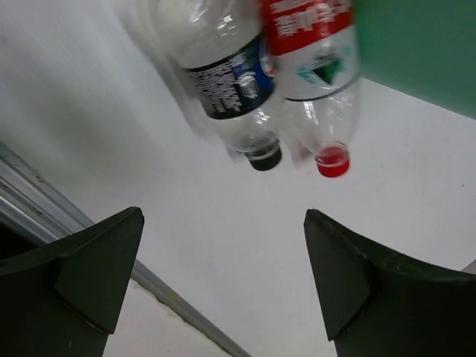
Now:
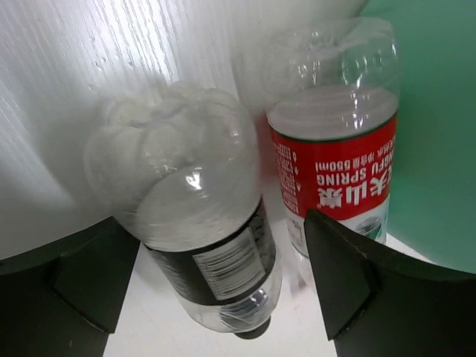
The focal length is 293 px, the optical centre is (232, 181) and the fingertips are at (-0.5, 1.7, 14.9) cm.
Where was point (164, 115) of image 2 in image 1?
out of view
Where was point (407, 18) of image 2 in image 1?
out of view
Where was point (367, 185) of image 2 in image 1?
[316, 10]
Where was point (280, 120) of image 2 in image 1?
out of view
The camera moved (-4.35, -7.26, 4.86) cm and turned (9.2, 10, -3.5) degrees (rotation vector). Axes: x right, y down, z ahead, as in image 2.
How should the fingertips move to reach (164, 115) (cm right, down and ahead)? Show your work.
Same point in image 1: out of view, so can't triangulate
Depth ≈ 13.1 cm
Right of the camera = (x − centre x) × depth ÷ focal length = (164 − 232) × 13.1 ÷ 293 = -3.0 cm
Down from the camera = (y − centre y) × depth ÷ focal length = (115 − 181) × 13.1 ÷ 293 = -3.0 cm
From the fingertips = (right, down, depth) − fingertips = (-3.0, -3.0, 13.1) − (-0.5, 1.7, 14.9) = (-2.5, -4.7, -1.8) cm
Would the fingertips close on that exact spot? no
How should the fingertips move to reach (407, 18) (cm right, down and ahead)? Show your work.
Same point in image 1: out of view, so can't triangulate
Depth ≈ 14.8 cm
Right of the camera ≈ 9.0 cm
Down from the camera ≈ -8.3 cm
From the fingertips = (right, down, depth) − fingertips = (9.0, -8.3, 14.8) − (-0.5, 1.7, 14.9) = (9.5, -10.0, -0.1) cm
Would the fingertips close on that exact spot? no
